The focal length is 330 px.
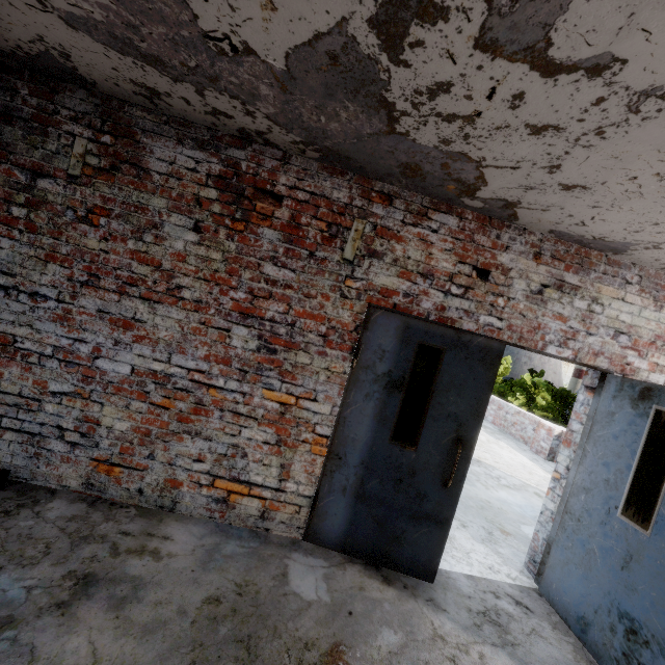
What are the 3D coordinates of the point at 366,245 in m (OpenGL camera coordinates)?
(0.29, 0.74, -2.83)

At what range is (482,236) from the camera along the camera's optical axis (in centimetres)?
290

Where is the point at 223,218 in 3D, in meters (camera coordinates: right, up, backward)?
(-0.89, 0.93, -2.73)

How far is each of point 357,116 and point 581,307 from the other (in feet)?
8.45

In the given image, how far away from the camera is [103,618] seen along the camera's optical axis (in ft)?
6.23

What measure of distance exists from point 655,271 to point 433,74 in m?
3.00

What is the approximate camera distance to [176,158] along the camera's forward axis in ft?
8.74

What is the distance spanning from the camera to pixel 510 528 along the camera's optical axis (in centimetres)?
423

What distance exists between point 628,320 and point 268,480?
3.58 m

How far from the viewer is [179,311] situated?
275cm

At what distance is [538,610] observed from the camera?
292cm

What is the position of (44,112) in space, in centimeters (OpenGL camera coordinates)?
(-222, 169, -256)

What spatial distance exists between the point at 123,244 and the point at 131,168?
60cm

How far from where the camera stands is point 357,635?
222 centimetres

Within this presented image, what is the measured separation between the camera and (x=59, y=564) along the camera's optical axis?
2143 mm

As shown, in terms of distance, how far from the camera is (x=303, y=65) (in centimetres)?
170

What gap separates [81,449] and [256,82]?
3059 millimetres

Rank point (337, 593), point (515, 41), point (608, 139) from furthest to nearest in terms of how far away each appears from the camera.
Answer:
point (337, 593), point (608, 139), point (515, 41)

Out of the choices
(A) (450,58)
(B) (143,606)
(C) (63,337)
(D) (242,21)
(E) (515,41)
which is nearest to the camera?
(E) (515,41)

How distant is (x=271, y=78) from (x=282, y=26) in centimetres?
39

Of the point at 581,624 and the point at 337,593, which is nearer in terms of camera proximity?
the point at 337,593

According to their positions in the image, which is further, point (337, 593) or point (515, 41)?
point (337, 593)

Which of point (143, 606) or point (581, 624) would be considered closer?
point (143, 606)
